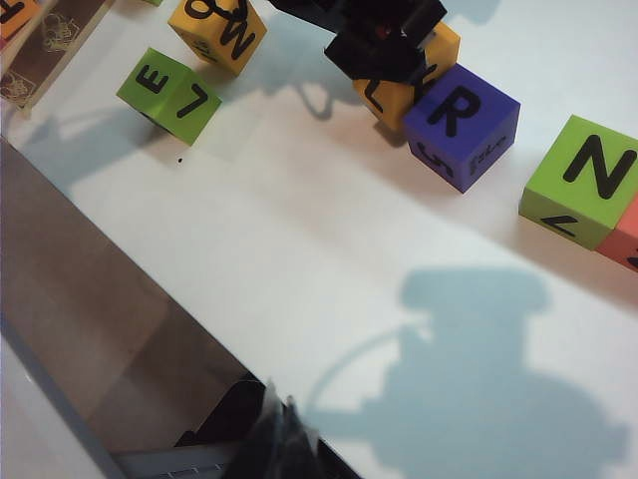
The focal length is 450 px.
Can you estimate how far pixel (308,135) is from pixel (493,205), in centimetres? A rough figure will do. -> About 16 centimetres, straight-line.
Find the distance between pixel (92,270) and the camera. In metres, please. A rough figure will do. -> 1.52 metres.
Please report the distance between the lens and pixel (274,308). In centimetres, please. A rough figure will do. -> It's roughly 34 centimetres from the lens.
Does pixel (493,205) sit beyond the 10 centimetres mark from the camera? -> Yes.
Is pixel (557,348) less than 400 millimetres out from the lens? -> Yes.
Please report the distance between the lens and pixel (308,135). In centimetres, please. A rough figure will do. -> Pixel (308,135) sits about 37 centimetres away.
